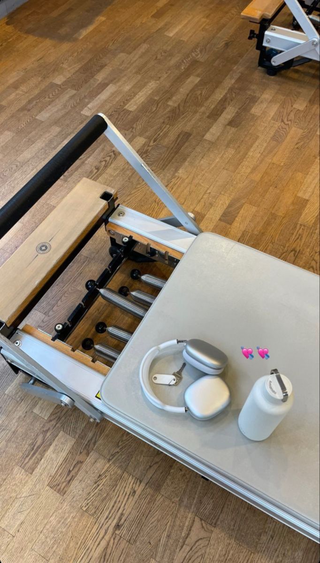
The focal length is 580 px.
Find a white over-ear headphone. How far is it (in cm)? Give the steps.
Pixel: (195, 394)
Opposite edges: (141, 362), (224, 407)
Span in pixels = √((224 − 141)² + (407 − 362)²) = 94 px
True span ≈ 17.5 cm
Distance from the camera = focal length × true span ÷ span in pixels = 580 × 17.5 ÷ 94 = 108.0 cm
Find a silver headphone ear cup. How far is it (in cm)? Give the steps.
Pixel: (207, 397)
Opposite edges: (188, 410), (225, 383)
Span in pixels = √((225 − 188)² + (410 − 383)²) = 46 px
True span ≈ 8.3 cm
Distance from the camera = focal length × true span ÷ span in pixels = 580 × 8.3 ÷ 46 = 104.7 cm
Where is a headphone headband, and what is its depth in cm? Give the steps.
Pixel: (146, 379)
Opposite edges: (154, 346), (159, 408)
Span in pixels = √((159 − 154)² + (408 − 346)²) = 62 px
True span ≈ 11.9 cm
Distance from the camera = focal length × true span ÷ span in pixels = 580 × 11.9 ÷ 62 = 111.3 cm
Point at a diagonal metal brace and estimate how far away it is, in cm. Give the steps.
Pixel: (149, 177)
Opposite edges: (98, 114), (197, 233)
Span in pixels = √((197 − 98)² + (233 − 114)²) = 155 px
True span ≈ 40.8 cm
Distance from the camera = focal length × true span ÷ span in pixels = 580 × 40.8 ÷ 155 = 152.7 cm
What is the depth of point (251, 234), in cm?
199.6
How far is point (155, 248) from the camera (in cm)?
159.7
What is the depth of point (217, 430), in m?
1.063
